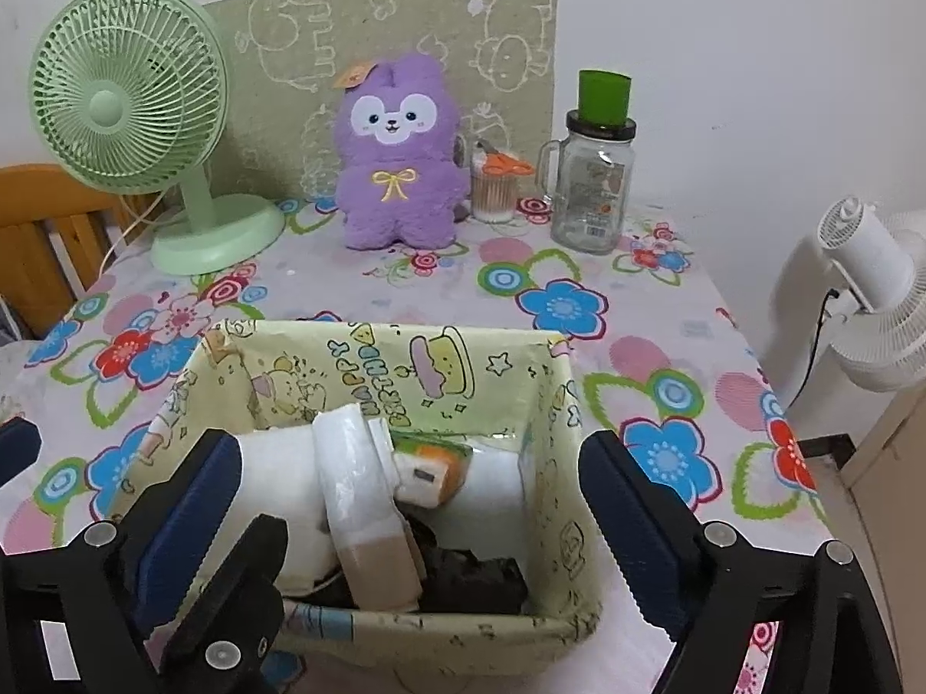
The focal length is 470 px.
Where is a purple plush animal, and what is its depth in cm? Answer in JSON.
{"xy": [402, 185], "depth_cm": 46.0}
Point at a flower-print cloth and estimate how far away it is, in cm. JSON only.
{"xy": [665, 369], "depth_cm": 33.3}
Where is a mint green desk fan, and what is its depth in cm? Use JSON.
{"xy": [129, 78], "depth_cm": 31.5}
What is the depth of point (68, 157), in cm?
36.4
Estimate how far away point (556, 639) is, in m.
0.120
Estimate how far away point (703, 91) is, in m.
0.469
